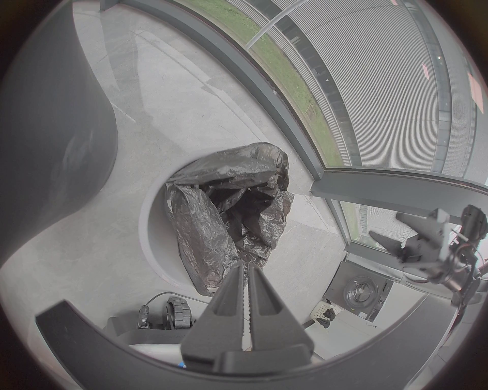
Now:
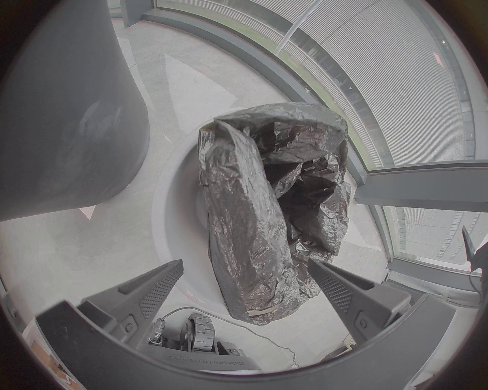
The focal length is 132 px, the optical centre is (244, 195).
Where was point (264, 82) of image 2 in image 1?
[233, 81]
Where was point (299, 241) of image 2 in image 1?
[246, 238]
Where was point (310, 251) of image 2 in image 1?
[254, 245]
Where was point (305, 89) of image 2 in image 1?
[273, 90]
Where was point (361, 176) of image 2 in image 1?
[318, 173]
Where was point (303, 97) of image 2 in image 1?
[269, 99]
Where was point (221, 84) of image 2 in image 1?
[189, 83]
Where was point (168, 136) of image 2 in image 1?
[136, 139]
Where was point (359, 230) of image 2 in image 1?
[314, 218]
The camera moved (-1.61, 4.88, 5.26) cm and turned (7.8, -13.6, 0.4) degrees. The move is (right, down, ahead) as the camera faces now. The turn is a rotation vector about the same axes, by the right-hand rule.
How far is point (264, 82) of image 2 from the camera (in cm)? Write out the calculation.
In image 1: (233, 81)
Lens distortion: too large to triangulate
Depth ≈ 37.0 cm
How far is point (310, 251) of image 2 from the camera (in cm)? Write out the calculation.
In image 1: (254, 245)
Lens distortion: too large to triangulate
Depth ≈ 16.4 cm
